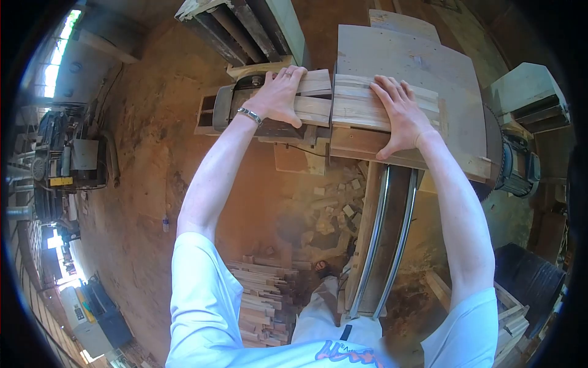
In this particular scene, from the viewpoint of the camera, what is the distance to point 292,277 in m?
1.065

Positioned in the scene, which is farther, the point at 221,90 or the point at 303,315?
the point at 303,315

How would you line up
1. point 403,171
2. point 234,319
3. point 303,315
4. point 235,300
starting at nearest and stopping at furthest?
1. point 234,319
2. point 235,300
3. point 403,171
4. point 303,315

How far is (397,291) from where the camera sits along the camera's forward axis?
109.3cm

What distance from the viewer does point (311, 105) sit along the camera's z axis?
0.375m

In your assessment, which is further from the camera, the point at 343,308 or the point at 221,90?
the point at 343,308

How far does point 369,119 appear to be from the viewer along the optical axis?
344mm

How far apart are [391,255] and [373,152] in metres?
0.378

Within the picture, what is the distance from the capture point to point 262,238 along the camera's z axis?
1.308m

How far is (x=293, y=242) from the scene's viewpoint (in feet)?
4.106

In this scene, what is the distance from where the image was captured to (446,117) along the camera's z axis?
0.324 m

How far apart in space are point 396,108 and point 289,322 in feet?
3.814

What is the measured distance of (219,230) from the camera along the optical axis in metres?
1.377

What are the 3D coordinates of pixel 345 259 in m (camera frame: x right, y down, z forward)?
(0.350, 0.455, 1.192)

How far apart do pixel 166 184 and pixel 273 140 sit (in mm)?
1386

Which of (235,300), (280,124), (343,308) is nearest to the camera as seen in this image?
(235,300)

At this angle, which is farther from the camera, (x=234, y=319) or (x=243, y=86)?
(x=243, y=86)

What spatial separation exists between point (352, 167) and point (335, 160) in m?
0.115

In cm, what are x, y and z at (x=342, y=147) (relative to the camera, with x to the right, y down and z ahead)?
(10.5, -9.8, 39.4)

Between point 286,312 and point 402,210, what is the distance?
0.835 metres

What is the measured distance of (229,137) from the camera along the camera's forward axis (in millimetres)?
290

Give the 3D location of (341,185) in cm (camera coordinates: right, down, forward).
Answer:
(30.0, -4.8, 116.1)

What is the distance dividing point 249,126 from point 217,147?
0.222 ft
